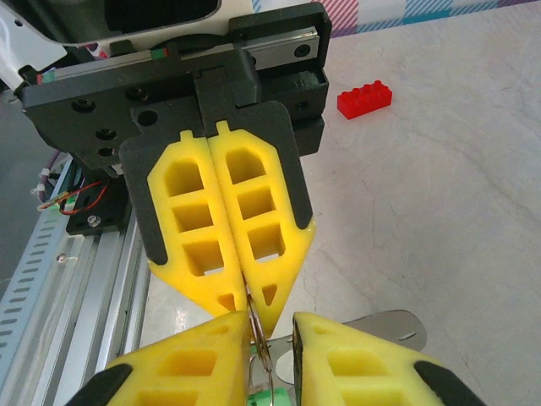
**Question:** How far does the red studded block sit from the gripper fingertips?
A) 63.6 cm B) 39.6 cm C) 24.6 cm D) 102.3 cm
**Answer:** B

